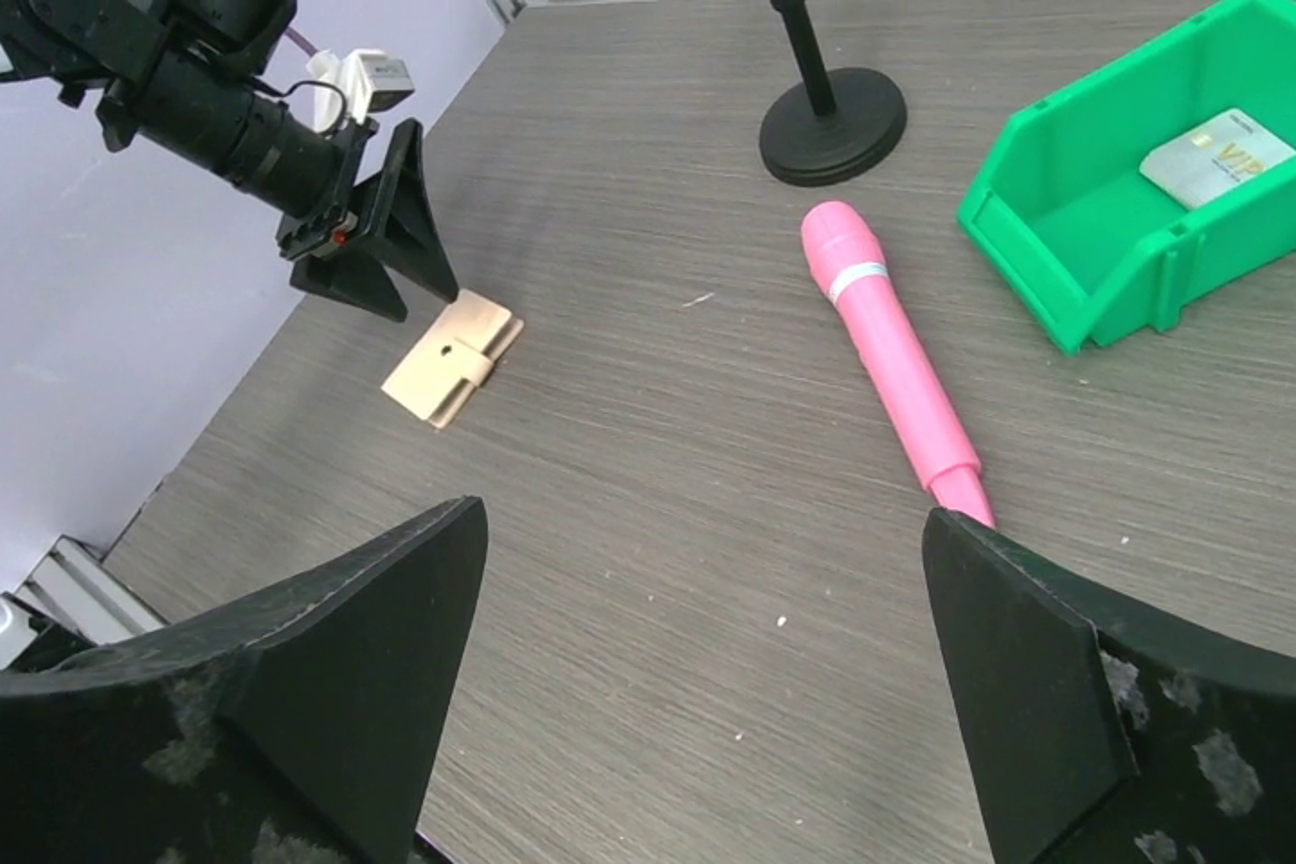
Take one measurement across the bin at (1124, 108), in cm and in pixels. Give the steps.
Real size ≈ 13.0 cm
Edges: (1144, 45), (1263, 263)
Size in the image = √((1263 − 1144)² + (263 − 45)²) = 248 px
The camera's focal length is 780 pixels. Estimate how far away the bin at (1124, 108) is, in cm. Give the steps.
Distance = focal length × real size / size in the image = 780 × 13.0 / 248 = 40.9 cm
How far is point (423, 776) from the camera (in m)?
0.12
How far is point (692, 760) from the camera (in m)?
0.39
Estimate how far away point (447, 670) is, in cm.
13.2
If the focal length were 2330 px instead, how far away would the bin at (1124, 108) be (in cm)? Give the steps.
Distance = focal length × real size / size in the image = 2330 × 13.0 / 248 = 122.1 cm
